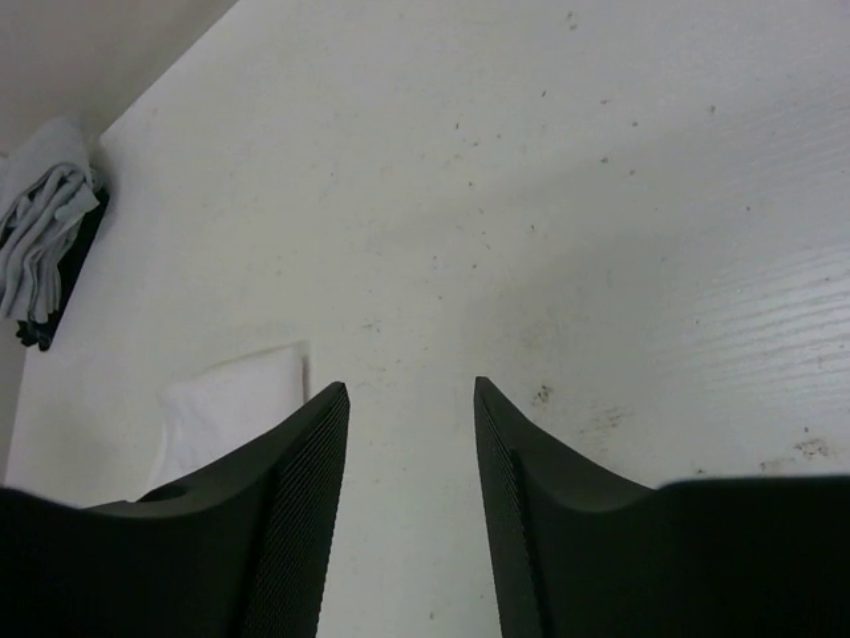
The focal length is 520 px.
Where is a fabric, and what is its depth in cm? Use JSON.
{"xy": [48, 178], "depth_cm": 54.0}
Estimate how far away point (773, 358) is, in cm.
18.2
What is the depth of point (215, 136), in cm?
47.5
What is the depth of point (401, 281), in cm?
29.6
